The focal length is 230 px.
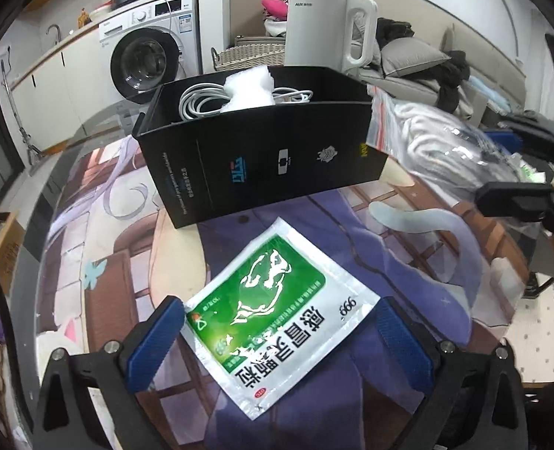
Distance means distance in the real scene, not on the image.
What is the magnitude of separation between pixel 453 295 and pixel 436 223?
0.218 feet

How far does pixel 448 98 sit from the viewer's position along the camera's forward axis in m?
0.985

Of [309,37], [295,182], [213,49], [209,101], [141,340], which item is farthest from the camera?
[213,49]

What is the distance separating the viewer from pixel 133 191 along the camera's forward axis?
0.177 meters

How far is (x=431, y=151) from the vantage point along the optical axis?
75 millimetres

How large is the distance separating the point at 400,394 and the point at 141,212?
21.5cm

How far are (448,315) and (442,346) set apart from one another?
69 millimetres

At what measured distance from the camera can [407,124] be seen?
8.6cm

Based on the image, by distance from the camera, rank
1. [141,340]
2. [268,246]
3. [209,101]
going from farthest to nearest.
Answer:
[209,101] → [268,246] → [141,340]

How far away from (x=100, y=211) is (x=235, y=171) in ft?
0.458

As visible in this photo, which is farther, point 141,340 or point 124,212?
point 124,212

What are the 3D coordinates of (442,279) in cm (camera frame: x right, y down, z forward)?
(11.6, 3.7, 12.6)

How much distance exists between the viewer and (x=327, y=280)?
121mm

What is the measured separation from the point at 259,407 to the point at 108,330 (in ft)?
0.324

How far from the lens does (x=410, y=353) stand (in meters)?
0.069

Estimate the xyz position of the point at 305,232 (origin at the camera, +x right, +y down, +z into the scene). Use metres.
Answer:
(0.019, 0.005, 0.150)

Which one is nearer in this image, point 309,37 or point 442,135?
point 442,135

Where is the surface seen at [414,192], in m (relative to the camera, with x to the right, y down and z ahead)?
(0.127, -0.031, 0.183)

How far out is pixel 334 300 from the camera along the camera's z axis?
4.47 inches

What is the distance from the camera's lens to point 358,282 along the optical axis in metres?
0.120

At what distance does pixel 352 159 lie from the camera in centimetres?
16.0

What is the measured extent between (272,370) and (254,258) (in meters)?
0.064

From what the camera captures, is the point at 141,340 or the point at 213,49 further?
the point at 213,49
